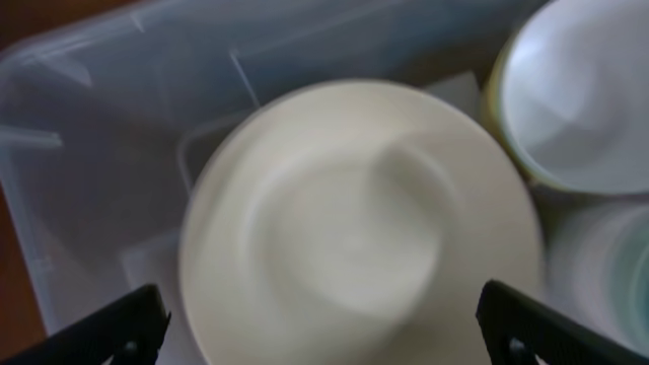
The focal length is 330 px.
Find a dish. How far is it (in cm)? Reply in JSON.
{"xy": [359, 218], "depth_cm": 23.3}
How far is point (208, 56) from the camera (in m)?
0.170
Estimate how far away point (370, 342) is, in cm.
22.5
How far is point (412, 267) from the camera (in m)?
0.232
